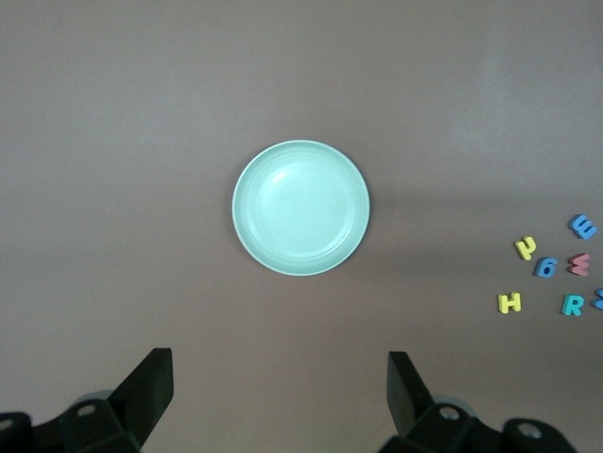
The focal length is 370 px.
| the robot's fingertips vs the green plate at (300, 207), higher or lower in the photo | lower |
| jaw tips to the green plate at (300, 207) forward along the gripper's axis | 39.6 centimetres |
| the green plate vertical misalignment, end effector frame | up 6.3 centimetres |
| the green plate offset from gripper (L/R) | right 0.3 centimetres |
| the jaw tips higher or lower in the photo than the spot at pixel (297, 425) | higher |
